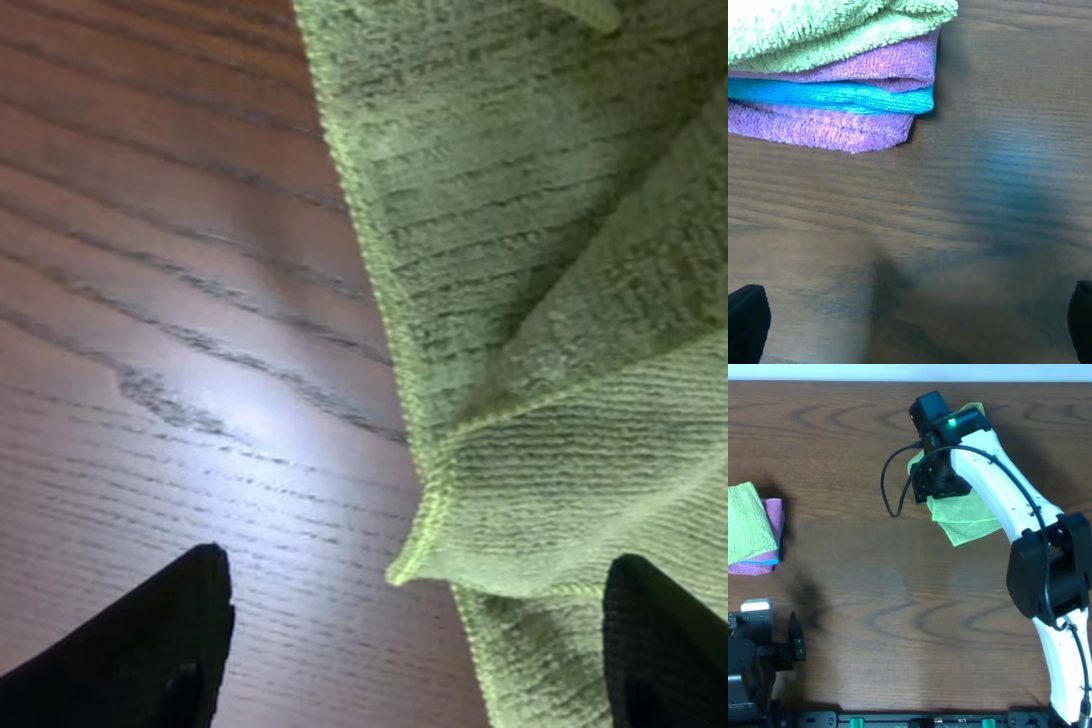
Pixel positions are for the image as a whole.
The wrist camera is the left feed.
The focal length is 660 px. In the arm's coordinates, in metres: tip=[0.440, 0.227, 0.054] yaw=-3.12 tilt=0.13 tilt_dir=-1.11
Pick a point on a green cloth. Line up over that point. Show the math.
Green cloth: pixel (726, 304)
Going straight down, the gripper lands at: (431, 443)
Error right in the image: about 0.048 m
Error up in the image: about 0.039 m
Image right, in the arm's axes = (cos(yaw), sin(yaw)) = (cos(-3.12), sin(-3.12)) = (-1.000, -0.022)
Image up, in the arm's axes = (-sin(yaw), cos(yaw)) = (0.022, -1.000)
Move = error right * image right + error up * image up = 0.048 * (-1.000, -0.022) + 0.039 * (0.022, -1.000) = (-0.047, -0.040) m
Target = tip + move = (0.440, 0.227) + (-0.047, -0.040) = (0.393, 0.187) m
Distance to move = sqrt((-0.047)^2 + (-0.040)^2) = 0.062 m
Lined up already (within 0.02 m)? 0.062 >= 0.02, so no
